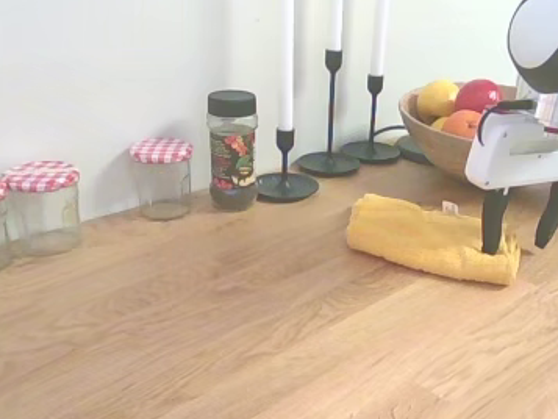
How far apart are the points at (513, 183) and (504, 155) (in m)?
0.045
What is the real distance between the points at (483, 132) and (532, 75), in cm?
11.7
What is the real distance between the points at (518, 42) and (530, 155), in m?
0.173
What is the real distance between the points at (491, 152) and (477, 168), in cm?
2.5
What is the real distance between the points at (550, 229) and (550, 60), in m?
0.304
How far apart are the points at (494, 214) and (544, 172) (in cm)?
7.4
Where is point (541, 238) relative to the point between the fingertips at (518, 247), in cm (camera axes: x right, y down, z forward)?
3.5, -1.1, 1.6
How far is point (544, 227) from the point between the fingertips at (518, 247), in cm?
4.6
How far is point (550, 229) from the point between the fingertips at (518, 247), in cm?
4.8
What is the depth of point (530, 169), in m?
0.692
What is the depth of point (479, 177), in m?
0.670
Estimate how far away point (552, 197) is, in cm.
76.1
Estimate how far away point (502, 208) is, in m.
0.708
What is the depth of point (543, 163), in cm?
69.7
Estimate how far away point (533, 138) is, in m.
0.677
